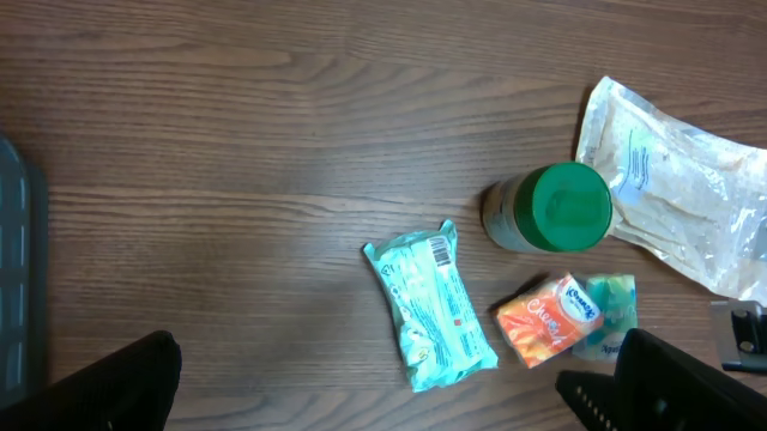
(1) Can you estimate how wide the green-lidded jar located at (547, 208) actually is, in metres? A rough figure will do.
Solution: Maybe 0.06 metres.
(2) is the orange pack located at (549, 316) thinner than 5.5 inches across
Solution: Yes.
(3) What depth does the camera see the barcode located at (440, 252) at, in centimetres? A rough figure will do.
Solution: Maybe 32 centimetres.
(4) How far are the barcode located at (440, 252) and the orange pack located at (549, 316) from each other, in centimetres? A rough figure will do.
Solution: Around 11 centimetres.
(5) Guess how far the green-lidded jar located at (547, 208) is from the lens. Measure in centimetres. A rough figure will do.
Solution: I'd estimate 28 centimetres.
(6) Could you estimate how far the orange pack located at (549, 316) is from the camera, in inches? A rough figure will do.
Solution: That's 13 inches.
